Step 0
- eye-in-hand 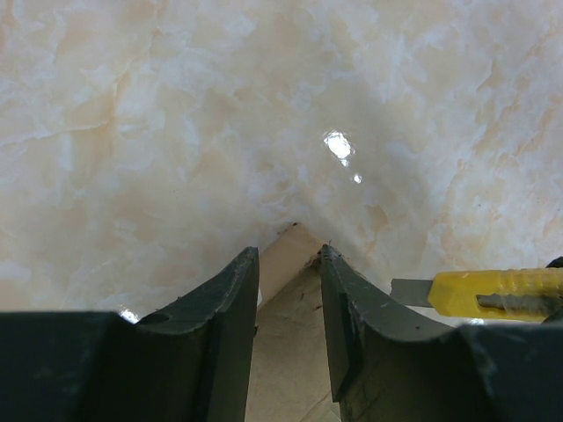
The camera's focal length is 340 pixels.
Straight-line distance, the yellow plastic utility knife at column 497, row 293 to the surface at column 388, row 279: 14.7 cm.
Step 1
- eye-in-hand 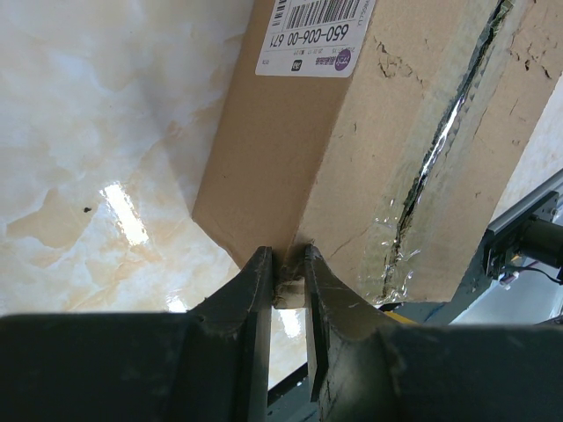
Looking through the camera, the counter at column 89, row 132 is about 17.4 cm away.
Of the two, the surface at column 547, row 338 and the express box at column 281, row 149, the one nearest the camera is the surface at column 547, row 338.
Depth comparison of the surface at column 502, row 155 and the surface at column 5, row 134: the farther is the surface at column 502, row 155.
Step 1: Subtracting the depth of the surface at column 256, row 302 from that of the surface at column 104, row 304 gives 12.4 cm.
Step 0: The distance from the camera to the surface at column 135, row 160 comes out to 23.4 cm.
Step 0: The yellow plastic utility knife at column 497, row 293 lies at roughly 11.8 cm from the camera.
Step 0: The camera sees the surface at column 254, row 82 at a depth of 24.0 cm.
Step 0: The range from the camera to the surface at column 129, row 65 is 22.9 cm.
